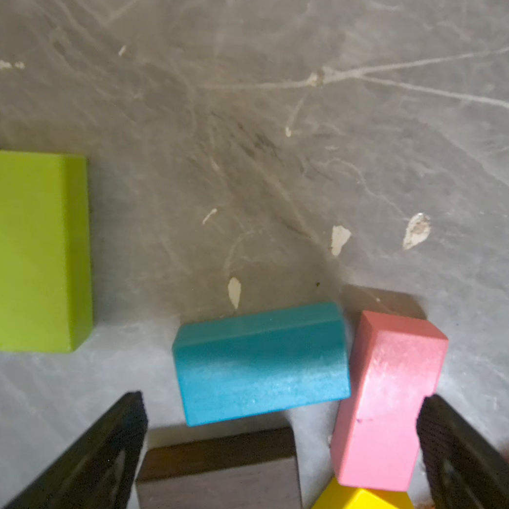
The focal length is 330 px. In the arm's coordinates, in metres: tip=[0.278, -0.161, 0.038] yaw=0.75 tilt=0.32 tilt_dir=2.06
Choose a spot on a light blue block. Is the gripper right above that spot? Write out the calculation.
Light blue block: pixel (258, 363)
Going straight down, the gripper lands at: (271, 371)
Error right in the picture ≈ -0.004 m
Error up in the picture ≈ 0.003 m
Picture right, in the arm's axes = (cos(yaw), sin(yaw)) = (cos(0.75), sin(0.75)) = (0.732, 0.682)
Picture up, in the arm's axes = (-sin(yaw), cos(yaw)) = (-0.682, 0.732)
Move = error right * picture right + error up * picture up = -0.004 * (0.732, 0.682) + 0.003 * (-0.682, 0.732) = (-0.005, -0.001) m
Target = tip + move = (0.278, -0.161) + (-0.005, -0.001) = (0.273, -0.162) m
Length of the move = sqrt((-0.005)^2 + (-0.001)^2) = 0.005 m
Lined up (within 0.02 m)? 0.005 < 0.02, so yes
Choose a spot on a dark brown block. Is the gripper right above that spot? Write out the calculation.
Dark brown block: pixel (222, 483)
Going straight down, the gripper lands at: (271, 371)
Error right in the picture ≈ -0.018 m
Error up in the picture ≈ -0.042 m
Picture right, in the arm's axes = (cos(yaw), sin(yaw)) = (cos(0.75), sin(0.75)) = (0.732, 0.682)
Picture up, in the arm's axes = (-sin(yaw), cos(yaw)) = (-0.682, 0.732)
Move = error right * picture right + error up * picture up = -0.018 * (0.732, 0.682) + (-0.042) * (-0.682, 0.732) = (0.015, -0.043) m
Target = tip + move = (0.278, -0.161) + (0.015, -0.043) = (0.293, -0.204) m
Length of the move = sqrt(0.015^2 + (-0.043)^2) = 0.046 m
Lined up (within 0.02 m)? 0.046 >= 0.02, so no
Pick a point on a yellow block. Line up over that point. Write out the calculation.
Yellow block: pixel (346, 508)
Going straight down, the gripper lands at: (271, 371)
Error right in the picture ≈ 0.029 m
Error up in the picture ≈ -0.056 m
Picture right, in the arm's axes = (cos(yaw), sin(yaw)) = (cos(0.75), sin(0.75)) = (0.732, 0.682)
Picture up, in the arm's axes = (-sin(yaw), cos(yaw)) = (-0.682, 0.732)
Move = error right * picture right + error up * picture up = 0.029 * (0.732, 0.682) + (-0.056) * (-0.682, 0.732) = (0.059, -0.021) m
Target = tip + move = (0.278, -0.161) + (0.059, -0.021) = (0.337, -0.182) m
Length of the move = sqrt(0.059^2 + (-0.021)^2) = 0.063 m
Already lined up (within 0.02 m)? 0.063 >= 0.02, so no
